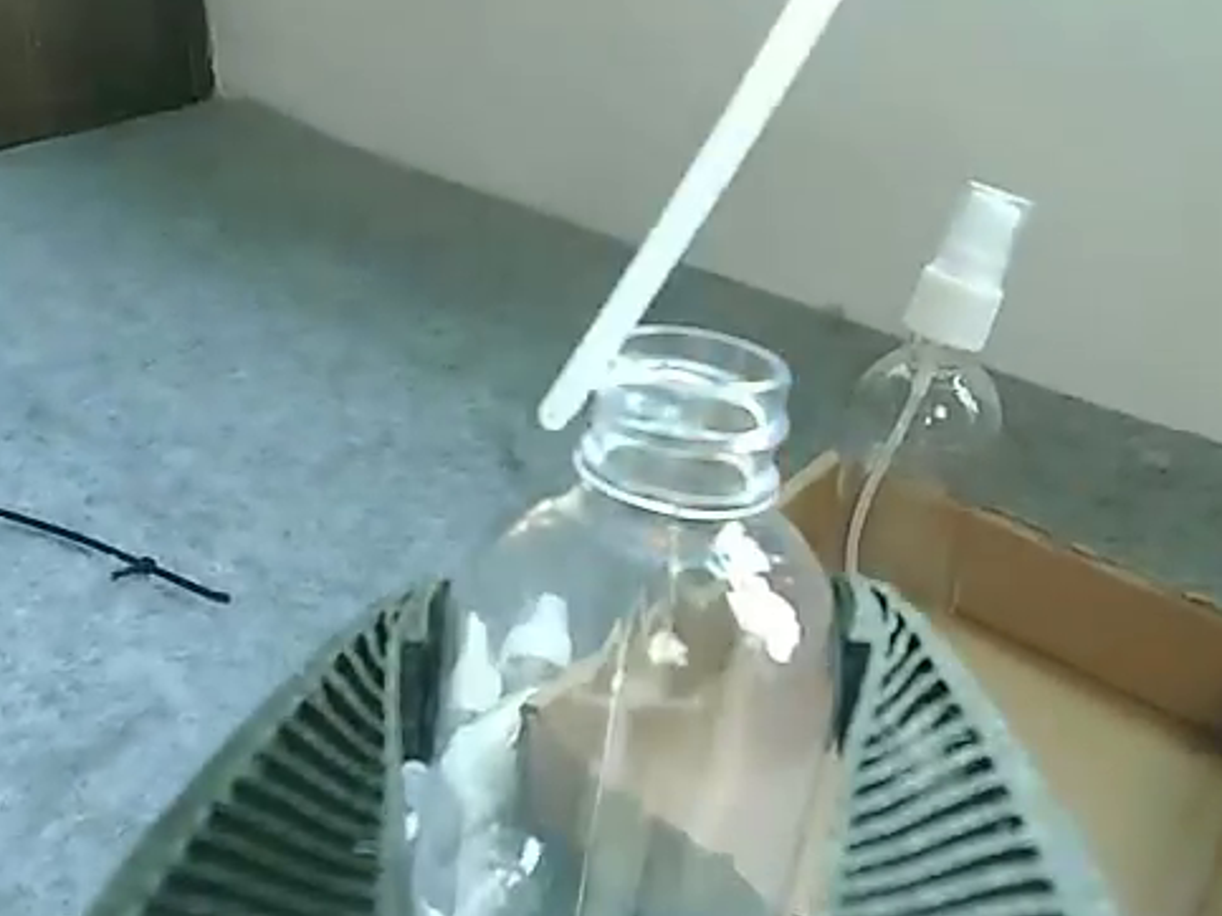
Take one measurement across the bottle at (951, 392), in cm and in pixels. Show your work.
Actual span ≈ 3.7 cm
Endpoints: (869, 369), (1000, 407)
Apparent span = √((1000 − 869)² + (407 − 369)²) = 136 px
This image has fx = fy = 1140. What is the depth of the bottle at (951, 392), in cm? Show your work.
Depth = focal length × actual span / apparent span = 1140 × 3.7 / 136 = 31.0 cm
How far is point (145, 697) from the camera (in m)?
0.31
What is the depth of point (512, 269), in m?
0.56
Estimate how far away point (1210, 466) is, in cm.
45.0
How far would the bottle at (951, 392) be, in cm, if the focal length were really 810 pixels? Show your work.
Depth = focal length × actual span / apparent span = 810 × 3.7 / 136 = 22.0 cm
